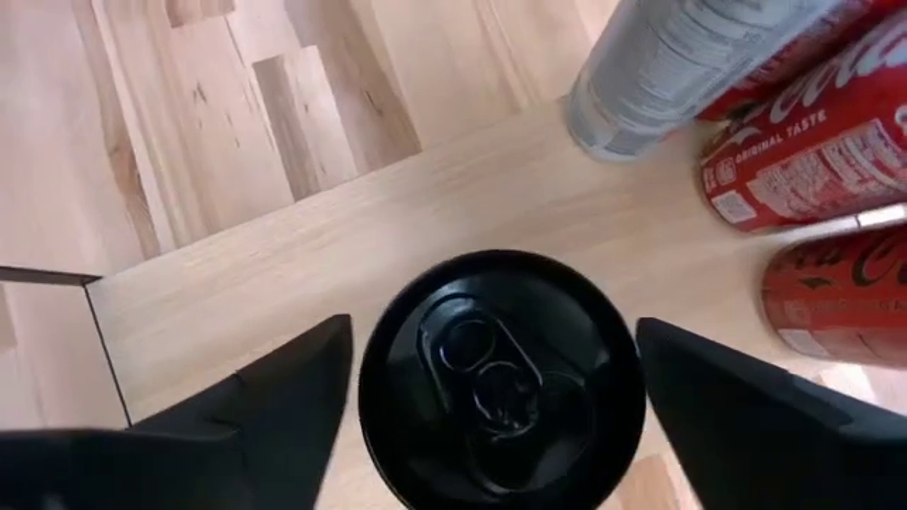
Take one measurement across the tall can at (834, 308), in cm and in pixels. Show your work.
Physical span ≈ 5.6 cm
Endpoints: (834, 238), (834, 359)
Span in pixels = 359 − 238 = 121 px
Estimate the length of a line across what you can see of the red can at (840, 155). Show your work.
Physical span ≈ 5.8 cm
Endpoints: (793, 84), (875, 206)
Span in pixels = √((875 − 793)² + (206 − 84)²) = 147 px
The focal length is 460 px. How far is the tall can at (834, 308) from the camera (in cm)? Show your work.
Depth = focal length × physical span / span in pixels = 460 × 5.6 / 121 = 21.3 cm
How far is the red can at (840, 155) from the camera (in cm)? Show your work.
Depth = focal length × physical span / span in pixels = 460 × 5.8 / 147 = 18.1 cm
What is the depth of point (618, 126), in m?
0.21
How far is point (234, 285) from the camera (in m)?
0.24
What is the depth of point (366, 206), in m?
0.25
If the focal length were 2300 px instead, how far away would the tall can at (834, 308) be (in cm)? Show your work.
Depth = focal length × physical span / span in pixels = 2300 × 5.6 / 121 = 106.4 cm
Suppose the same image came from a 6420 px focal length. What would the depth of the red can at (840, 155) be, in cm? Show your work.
Depth = focal length × physical span / span in pixels = 6420 × 5.8 / 147 = 253.3 cm
